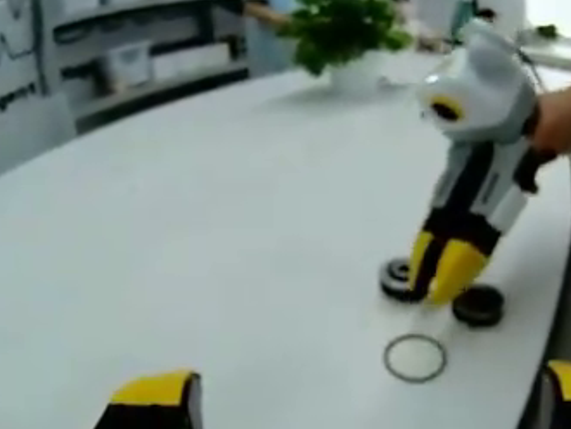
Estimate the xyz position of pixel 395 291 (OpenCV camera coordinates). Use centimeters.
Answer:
(8.6, 6.2, 27.9)

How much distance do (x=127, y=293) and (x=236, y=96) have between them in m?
0.919

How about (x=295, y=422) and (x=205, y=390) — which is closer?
(x=295, y=422)

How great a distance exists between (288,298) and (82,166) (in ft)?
2.110

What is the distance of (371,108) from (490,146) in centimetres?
62.2

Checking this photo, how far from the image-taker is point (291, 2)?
174.6cm

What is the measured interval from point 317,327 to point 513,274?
183 millimetres

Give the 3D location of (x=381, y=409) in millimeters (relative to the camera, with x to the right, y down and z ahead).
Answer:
(55, 124, 204)

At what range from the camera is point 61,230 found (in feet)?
1.558

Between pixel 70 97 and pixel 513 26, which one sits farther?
pixel 513 26

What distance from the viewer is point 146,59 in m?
2.215

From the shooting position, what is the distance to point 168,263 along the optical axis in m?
0.378

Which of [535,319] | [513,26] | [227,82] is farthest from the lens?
[513,26]

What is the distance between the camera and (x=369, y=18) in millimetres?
791

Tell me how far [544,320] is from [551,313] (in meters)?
0.011

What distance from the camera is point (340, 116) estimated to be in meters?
0.780

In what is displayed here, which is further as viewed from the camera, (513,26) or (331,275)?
(513,26)

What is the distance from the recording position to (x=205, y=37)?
278.5 cm

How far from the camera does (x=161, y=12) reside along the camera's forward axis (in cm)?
244.6

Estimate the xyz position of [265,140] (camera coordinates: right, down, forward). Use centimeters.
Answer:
(-4.0, -13.7, 68.6)

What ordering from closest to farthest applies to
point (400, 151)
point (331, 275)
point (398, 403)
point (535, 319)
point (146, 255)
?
point (398, 403) < point (535, 319) < point (331, 275) < point (146, 255) < point (400, 151)

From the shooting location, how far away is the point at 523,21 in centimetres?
372.0

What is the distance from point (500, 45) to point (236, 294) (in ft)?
0.947
